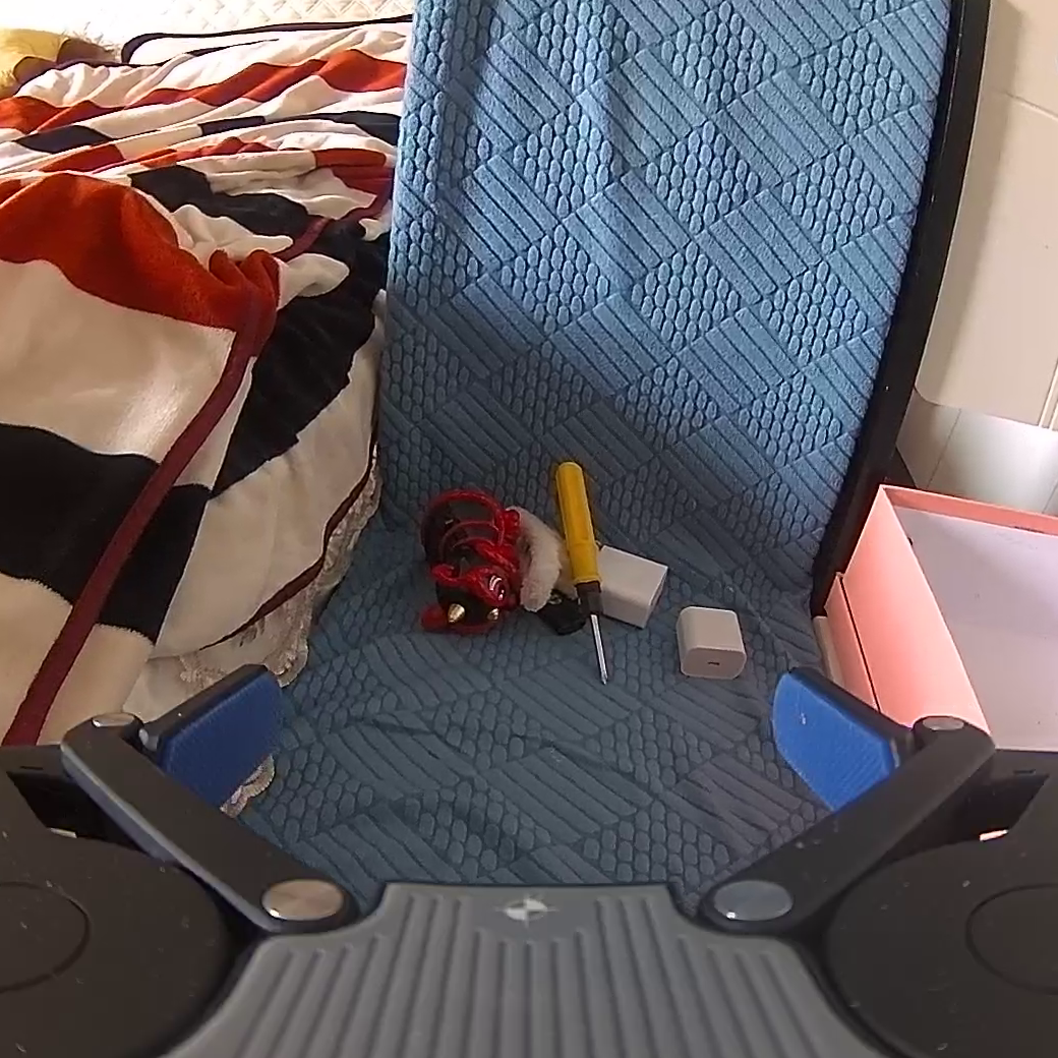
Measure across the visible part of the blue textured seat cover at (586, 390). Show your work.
True size ≈ 33.7 cm
Edge pixels: (389, 350), (852, 445)
Size in the image = sqrt((852 - 389)^2 + (445 - 350)^2) = 473 px
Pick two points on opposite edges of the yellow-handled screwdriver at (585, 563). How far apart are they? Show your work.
True size ≈ 15.3 cm
Edge pixels: (565, 462), (608, 678)
Size in the image = sqrt((608 - 565)^2 + (678 - 462)^2) = 220 px
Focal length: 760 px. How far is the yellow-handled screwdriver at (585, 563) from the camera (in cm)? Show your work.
Depth = focal length * true size / size in the image = 760 * 15.3 / 220 = 52.9 cm
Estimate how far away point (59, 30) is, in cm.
118.1
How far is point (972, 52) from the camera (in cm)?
36.6
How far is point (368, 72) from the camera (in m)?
0.928
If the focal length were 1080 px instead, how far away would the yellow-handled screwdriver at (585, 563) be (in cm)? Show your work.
Depth = focal length * true size / size in the image = 1080 * 15.3 / 220 = 75.1 cm
